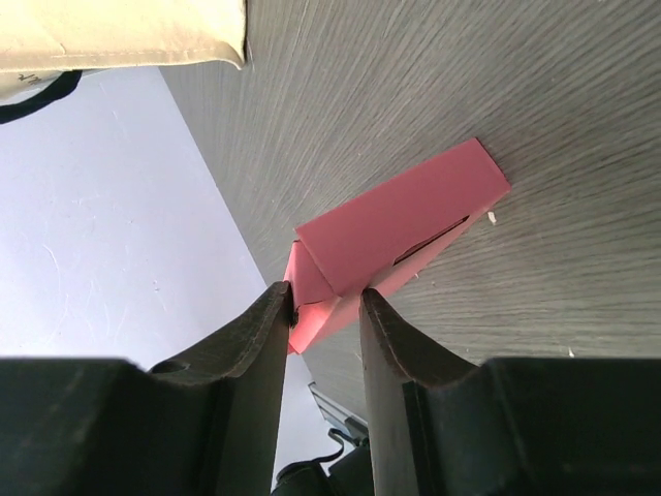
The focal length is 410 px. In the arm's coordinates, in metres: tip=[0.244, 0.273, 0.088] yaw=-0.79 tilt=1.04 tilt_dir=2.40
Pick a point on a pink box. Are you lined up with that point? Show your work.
Pink box: at (377, 240)
Going straight down, the gripper lands at: (408, 254)
Offset right in the image ≈ 0.005 m, ignoring height (the point only appears left of the landing spot because of the viewpoint)
Offset up in the image ≈ 0.028 m
Image right, in the arm's axes = (cos(yaw), sin(yaw)) = (cos(-0.79), sin(-0.79)) = (0.704, -0.710)
Image up, in the arm's axes = (-sin(yaw), cos(yaw)) = (0.710, 0.704)
Move = offset right × image right + offset up × image up = 0.005 × (0.704, -0.710) + 0.028 × (0.710, 0.704) = (0.023, 0.016) m
Goal = tip + move = (0.244, 0.273) + (0.023, 0.016) = (0.267, 0.289) m
Distance to move = √(0.023² + 0.016²) = 0.028 m
Lined up (within 0.02 m)? 0.028 ≥ 0.02, so no
